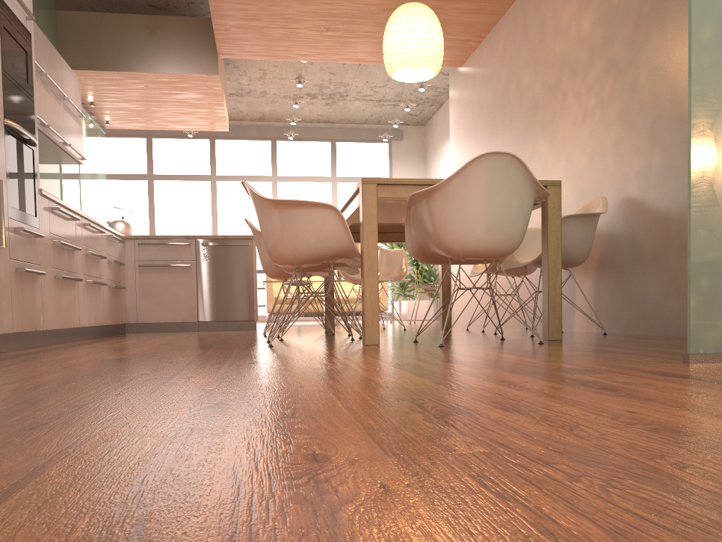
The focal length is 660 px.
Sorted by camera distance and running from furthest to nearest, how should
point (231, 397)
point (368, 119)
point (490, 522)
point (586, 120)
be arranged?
point (368, 119), point (586, 120), point (231, 397), point (490, 522)

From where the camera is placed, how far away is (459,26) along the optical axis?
6.40 metres

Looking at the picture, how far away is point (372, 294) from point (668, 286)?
5.53 ft

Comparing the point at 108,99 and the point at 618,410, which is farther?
the point at 108,99

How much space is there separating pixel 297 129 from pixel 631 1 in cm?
798

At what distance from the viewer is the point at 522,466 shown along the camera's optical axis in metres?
0.69

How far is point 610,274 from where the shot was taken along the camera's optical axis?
424cm

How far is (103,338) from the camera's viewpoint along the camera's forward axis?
4.91 metres

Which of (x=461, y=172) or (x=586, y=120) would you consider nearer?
(x=461, y=172)

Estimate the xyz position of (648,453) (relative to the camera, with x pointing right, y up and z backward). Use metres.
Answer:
(0.33, -0.21, -0.75)

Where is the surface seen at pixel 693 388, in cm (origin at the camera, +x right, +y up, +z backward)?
(68, -24, -133)

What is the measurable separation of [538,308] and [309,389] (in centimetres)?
367

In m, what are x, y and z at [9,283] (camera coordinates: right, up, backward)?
(-1.73, -0.06, -3.28)

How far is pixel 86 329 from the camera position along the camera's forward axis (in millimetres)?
4711

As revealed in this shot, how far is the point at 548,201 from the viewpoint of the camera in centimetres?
339

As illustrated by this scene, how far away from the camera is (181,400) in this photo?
129 centimetres

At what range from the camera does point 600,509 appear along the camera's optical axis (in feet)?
1.77

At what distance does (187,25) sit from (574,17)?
13.1 ft

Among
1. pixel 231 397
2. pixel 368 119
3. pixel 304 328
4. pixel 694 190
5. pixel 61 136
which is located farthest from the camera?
pixel 368 119

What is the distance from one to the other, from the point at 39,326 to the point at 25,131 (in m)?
1.04

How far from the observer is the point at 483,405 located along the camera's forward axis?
3.76 ft

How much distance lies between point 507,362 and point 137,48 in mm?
6125

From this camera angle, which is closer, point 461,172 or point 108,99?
point 461,172
